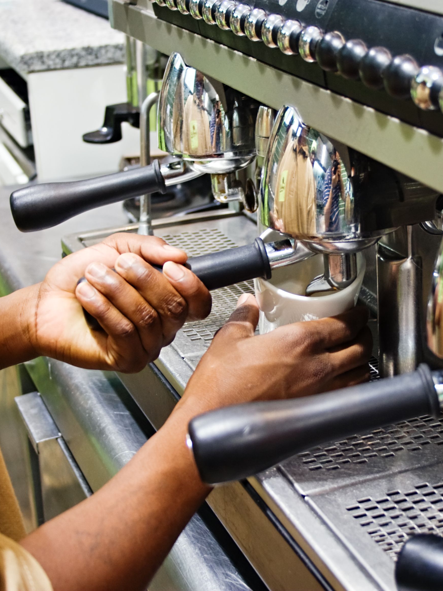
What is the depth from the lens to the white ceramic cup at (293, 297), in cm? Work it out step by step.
Edge pixels: (255, 298), (365, 271)
Actual span parallel to the image plane ≈ 9.2 cm
Apparent span = √((365 - 255)² + (298 - 271)²) = 113 px
Focal length ≈ 840 px
Distance = focal length · actual span / apparent span = 840 · 9.2 / 113 = 68.4 cm
